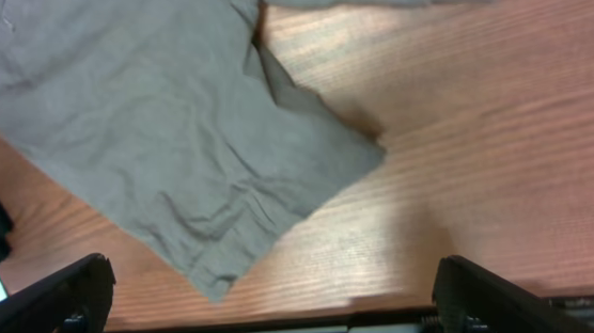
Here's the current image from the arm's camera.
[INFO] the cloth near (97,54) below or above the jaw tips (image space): above
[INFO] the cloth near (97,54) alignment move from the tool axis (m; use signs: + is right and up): -0.196, +0.005
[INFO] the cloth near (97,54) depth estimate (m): 0.379
